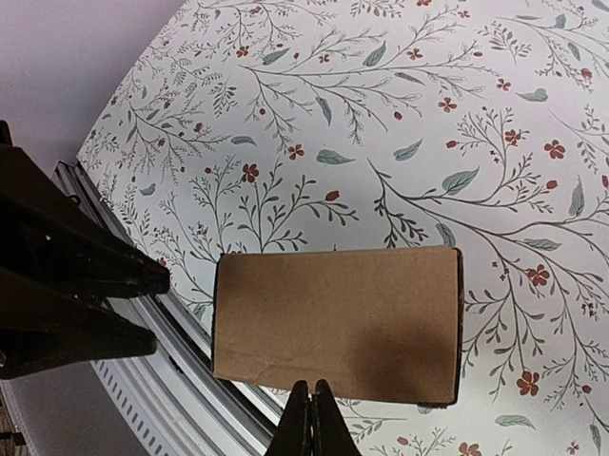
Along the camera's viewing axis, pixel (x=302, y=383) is 8.8 cm out.
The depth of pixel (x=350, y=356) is 11.9 cm.
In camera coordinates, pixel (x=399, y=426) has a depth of 19.0 cm.
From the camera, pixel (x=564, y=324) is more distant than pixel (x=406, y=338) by 5.1 cm.
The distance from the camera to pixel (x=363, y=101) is 26.0 cm.
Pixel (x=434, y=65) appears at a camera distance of 24.2 cm.
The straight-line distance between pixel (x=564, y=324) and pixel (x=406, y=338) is 14.8 cm.
